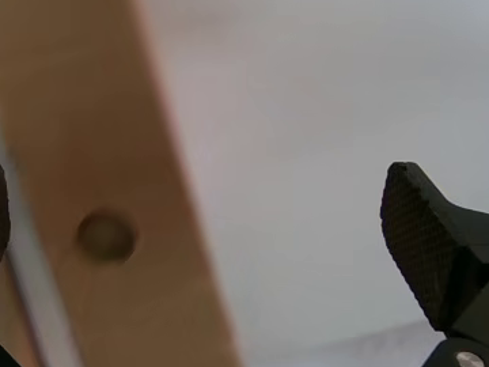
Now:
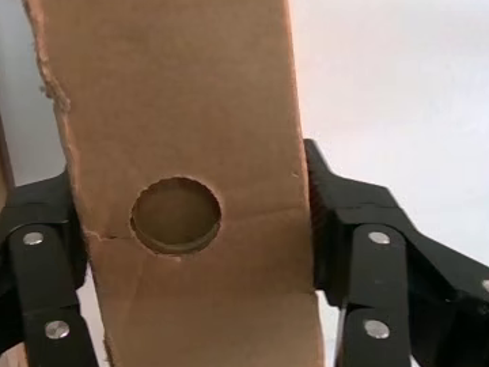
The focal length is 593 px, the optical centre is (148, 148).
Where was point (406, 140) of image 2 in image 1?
[332, 164]
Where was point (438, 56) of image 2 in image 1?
[346, 88]
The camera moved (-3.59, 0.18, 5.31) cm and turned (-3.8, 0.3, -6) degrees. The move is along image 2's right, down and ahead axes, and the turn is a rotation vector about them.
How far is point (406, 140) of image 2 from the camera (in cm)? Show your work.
Same point in image 1: (332, 164)
Lens distortion: small
With the camera's turn undone = (332, 164) rotated by (3.8, -0.3, 6) degrees = (328, 144)
Parallax in x = 328 - 406 = -78 px
Pixels from centre = 328 - 148 = 180 px
Depth = (focal length · move right - pixels from centre · move ahead) / parallax = (593 · (-3.59) - 180 · 5.31) / (-78) = (-2128.87 - 955.8) / (-78) = -3084.67 / (-78) = 39.5 cm
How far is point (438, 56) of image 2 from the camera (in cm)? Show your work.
Same point in image 1: (346, 88)
Lens distortion: small
With the camera's turn undone = (346, 88) rotated by (3.8, -0.3, 6) degrees = (351, 69)
Parallax in x = 351 - 438 = -87 px
Pixels from centre = 351 - 148 = 203 px
Depth = (focal length · move right - pixels from centre · move ahead) / parallax = (593 · (-3.59) - 203 · 5.31) / (-87) = (-2128.87 - 1077.93) / (-87) = -3206.8 / (-87) = 36.9 cm
